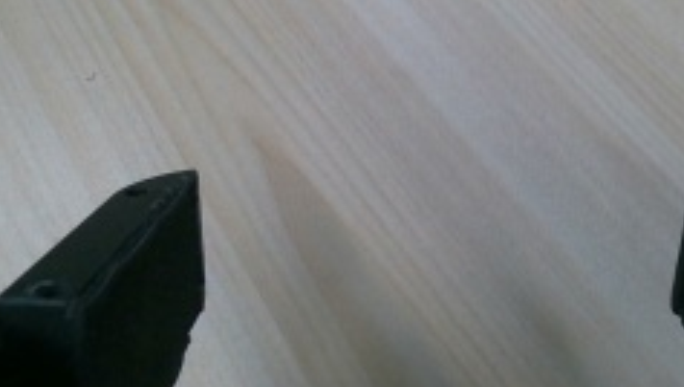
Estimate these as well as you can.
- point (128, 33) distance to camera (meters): 0.165
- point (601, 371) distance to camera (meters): 0.130
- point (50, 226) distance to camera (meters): 0.151
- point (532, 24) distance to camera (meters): 0.155
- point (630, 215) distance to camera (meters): 0.138
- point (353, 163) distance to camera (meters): 0.149
